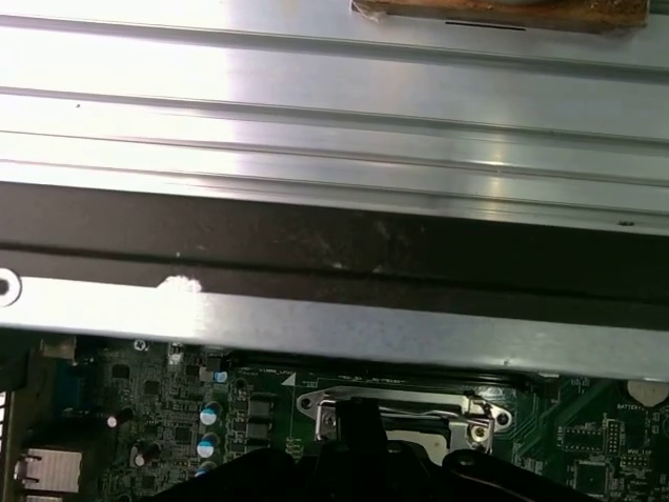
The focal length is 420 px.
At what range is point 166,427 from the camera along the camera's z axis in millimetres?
198

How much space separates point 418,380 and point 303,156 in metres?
0.13

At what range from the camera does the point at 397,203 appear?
236 millimetres

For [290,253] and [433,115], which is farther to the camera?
[433,115]

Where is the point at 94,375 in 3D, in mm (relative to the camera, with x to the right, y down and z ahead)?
(-115, 60, 197)

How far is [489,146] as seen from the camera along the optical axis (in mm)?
233

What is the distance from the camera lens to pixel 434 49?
229 mm

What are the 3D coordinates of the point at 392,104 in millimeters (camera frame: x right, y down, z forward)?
(32, -80, 230)

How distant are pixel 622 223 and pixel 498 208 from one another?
7.2cm

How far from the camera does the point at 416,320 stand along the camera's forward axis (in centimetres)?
5.2

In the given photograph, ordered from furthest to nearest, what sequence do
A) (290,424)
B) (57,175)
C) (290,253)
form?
1. (57,175)
2. (290,424)
3. (290,253)

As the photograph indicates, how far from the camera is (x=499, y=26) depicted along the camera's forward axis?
0.23m

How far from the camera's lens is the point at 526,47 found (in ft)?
0.75

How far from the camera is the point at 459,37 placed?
0.752 feet

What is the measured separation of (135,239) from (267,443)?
0.17m

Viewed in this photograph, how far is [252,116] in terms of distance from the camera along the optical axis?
23.2cm

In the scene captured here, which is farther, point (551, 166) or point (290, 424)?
point (551, 166)

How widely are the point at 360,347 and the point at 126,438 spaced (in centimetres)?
19.4

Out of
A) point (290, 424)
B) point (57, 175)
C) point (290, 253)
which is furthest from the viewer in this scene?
point (57, 175)

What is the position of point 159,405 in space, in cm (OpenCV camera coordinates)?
(-8.4, 7.4, 19.8)

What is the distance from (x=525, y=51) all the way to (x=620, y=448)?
210mm

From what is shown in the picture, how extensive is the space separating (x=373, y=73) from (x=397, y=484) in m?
0.20

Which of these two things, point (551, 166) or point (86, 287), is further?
point (551, 166)
